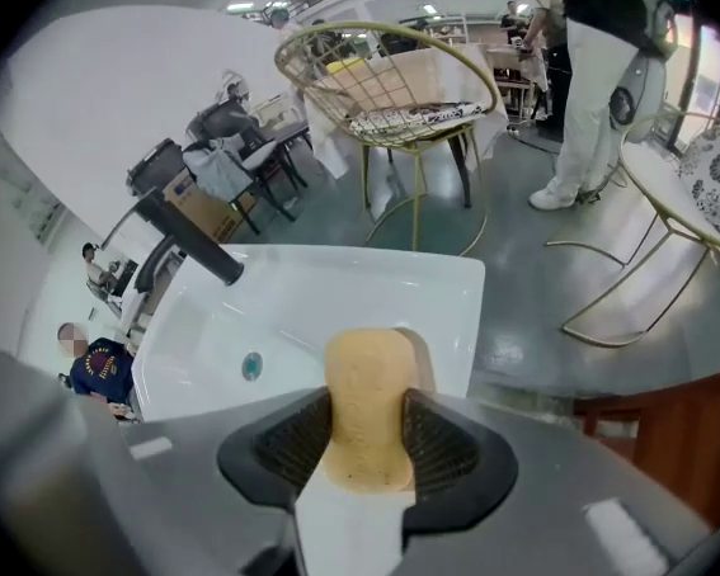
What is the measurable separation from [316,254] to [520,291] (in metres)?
0.705

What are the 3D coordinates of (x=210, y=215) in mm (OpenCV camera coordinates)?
(-1298, -643, 1391)

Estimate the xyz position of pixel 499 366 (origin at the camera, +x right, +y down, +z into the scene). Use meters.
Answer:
(0.438, 0.243, 0.491)

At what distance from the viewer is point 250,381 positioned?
0.327 m

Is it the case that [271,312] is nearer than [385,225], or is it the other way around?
[271,312]

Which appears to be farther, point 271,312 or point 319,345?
point 271,312

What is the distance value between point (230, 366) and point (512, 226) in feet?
3.576

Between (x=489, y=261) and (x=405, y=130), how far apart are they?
0.557 meters

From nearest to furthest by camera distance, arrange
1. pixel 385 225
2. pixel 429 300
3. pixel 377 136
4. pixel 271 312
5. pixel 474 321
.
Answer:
pixel 474 321 < pixel 429 300 < pixel 271 312 < pixel 377 136 < pixel 385 225

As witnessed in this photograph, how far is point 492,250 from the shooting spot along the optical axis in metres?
0.668

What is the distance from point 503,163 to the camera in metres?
0.891

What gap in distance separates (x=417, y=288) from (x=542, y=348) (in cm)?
64.2

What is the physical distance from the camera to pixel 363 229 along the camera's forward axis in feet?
3.184

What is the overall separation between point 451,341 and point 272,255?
25.7 centimetres

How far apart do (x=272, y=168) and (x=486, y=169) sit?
217.4 centimetres

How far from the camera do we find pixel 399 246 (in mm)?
835

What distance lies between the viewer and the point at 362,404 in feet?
0.288

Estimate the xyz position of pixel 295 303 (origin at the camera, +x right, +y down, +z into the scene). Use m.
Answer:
(-0.076, 0.018, 0.218)

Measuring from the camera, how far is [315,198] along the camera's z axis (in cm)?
131.9

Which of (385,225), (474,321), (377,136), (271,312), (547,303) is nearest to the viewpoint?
(474,321)

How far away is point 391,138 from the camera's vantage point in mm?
394

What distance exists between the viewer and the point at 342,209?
112.4 cm
